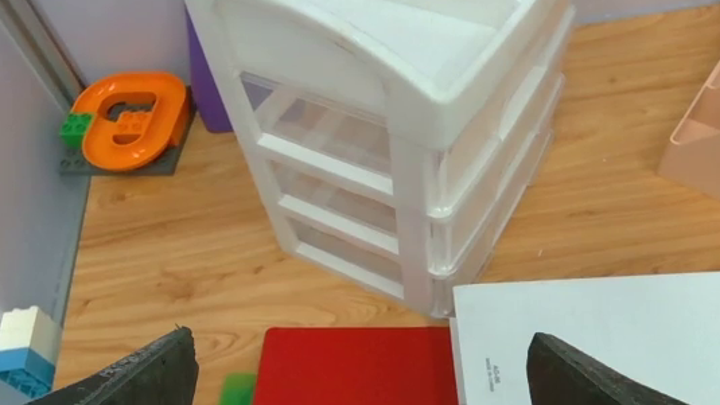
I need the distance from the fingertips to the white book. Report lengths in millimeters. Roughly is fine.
approx. 330 millimeters
